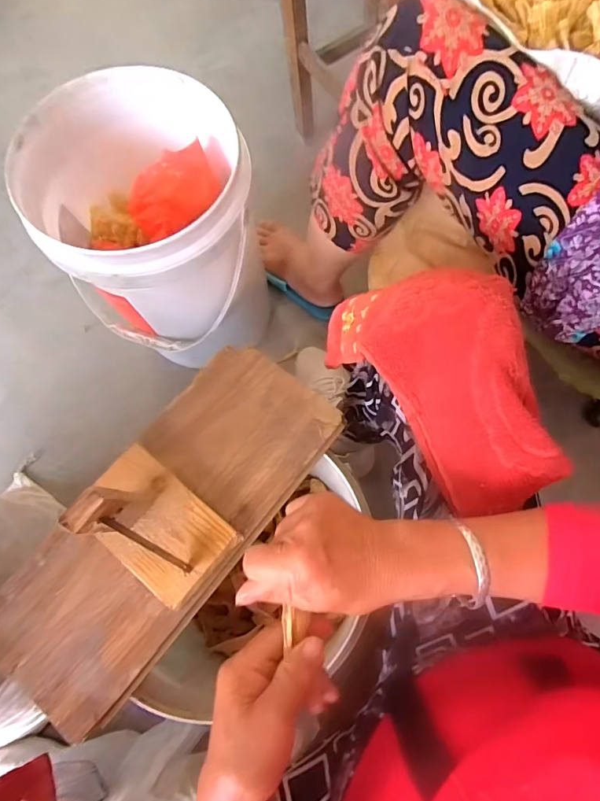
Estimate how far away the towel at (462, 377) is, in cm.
40.6
